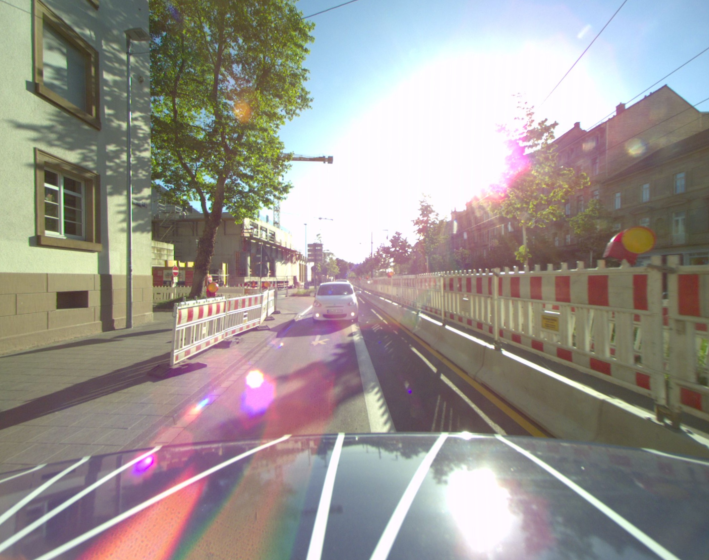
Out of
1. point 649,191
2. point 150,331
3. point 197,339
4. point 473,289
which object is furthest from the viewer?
point 649,191

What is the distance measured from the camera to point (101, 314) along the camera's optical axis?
7772 millimetres

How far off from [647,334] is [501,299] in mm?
1856

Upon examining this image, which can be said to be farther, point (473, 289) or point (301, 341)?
point (301, 341)

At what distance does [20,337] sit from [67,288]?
55.6 inches

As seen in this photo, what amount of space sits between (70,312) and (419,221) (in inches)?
655

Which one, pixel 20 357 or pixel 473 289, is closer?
pixel 473 289

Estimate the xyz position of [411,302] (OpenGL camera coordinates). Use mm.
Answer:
(1710, -697, -9461)

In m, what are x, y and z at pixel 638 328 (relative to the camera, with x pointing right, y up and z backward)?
(2.00, -0.34, -2.26)

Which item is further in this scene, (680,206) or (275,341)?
(680,206)

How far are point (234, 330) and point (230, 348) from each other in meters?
0.81

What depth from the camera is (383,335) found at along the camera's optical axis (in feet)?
29.1

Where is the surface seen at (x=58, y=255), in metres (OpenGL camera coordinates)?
(-6.74, 0.55, -6.63)

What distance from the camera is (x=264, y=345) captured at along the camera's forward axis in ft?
24.5

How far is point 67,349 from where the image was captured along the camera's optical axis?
6.48 m

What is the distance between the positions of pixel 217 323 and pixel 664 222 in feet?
130

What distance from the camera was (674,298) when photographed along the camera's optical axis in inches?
581

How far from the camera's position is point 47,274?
20.9 feet

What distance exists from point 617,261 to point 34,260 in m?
37.5

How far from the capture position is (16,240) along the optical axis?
5.74 meters

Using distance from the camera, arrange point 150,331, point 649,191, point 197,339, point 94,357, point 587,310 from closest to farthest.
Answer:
point 587,310 < point 197,339 < point 94,357 < point 150,331 < point 649,191

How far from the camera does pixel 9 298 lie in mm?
5586

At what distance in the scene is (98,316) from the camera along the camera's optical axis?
7.68 m
